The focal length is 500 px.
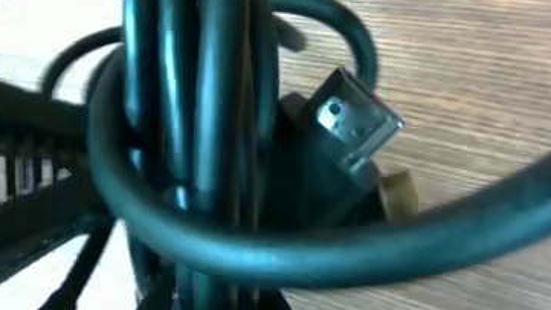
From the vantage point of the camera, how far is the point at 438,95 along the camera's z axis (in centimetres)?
23.9

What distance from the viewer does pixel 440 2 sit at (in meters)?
0.24

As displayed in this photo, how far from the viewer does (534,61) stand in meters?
0.23

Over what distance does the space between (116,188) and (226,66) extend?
0.076ft

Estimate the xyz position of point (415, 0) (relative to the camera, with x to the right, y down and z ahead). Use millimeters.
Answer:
(67, -75, 242)

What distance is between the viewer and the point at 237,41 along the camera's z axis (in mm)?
68

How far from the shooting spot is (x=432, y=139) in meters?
0.24

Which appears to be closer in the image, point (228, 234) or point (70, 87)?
point (228, 234)

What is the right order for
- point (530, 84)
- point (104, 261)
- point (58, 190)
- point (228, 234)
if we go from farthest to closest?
1. point (104, 261)
2. point (530, 84)
3. point (58, 190)
4. point (228, 234)

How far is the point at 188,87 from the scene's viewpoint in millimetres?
71

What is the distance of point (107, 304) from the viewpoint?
299mm

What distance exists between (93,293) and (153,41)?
0.879 ft

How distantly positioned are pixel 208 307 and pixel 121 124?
1.20 inches

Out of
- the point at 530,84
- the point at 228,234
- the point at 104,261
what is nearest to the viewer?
the point at 228,234

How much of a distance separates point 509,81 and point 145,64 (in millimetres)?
200

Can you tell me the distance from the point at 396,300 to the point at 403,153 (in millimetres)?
69

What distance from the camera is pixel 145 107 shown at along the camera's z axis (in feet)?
0.25

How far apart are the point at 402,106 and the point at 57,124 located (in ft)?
0.56

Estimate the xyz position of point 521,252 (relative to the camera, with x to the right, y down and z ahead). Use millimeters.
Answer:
(104, 41, 229)

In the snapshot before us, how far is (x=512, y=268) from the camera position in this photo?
0.23 meters

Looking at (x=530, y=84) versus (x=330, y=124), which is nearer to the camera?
(x=330, y=124)

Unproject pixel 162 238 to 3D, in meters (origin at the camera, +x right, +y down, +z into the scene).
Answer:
(-0.015, 0.011, 0.064)

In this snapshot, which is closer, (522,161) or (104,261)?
(522,161)
